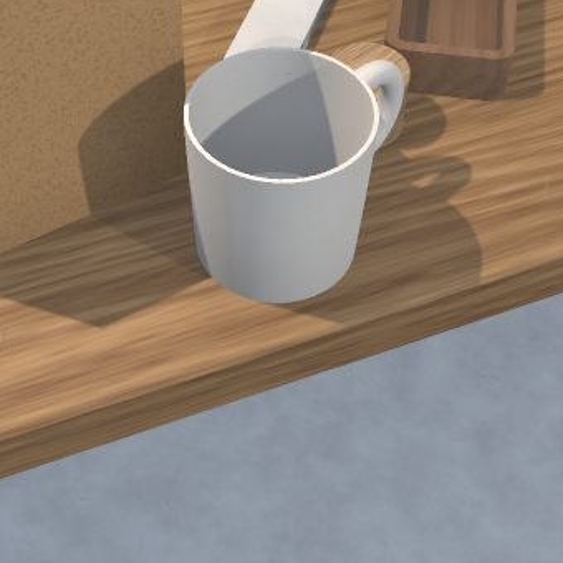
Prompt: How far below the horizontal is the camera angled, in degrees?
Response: 52

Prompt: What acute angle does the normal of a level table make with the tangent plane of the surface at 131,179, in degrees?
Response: 0

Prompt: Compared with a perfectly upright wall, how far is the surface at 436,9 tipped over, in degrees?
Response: 90

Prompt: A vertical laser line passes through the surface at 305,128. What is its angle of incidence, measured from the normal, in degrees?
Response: 88

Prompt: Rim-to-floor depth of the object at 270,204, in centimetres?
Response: 6.5

